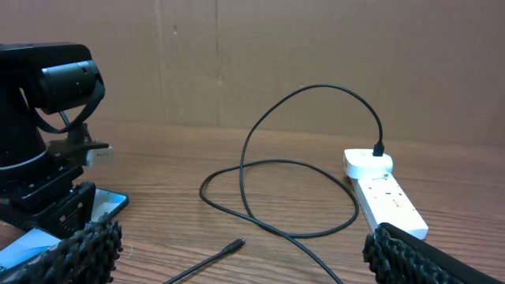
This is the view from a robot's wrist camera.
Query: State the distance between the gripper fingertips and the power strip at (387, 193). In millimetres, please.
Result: Around 336 mm
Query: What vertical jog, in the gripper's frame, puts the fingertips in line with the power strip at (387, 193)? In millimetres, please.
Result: Down by 149 mm
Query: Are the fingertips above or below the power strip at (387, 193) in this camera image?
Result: Below
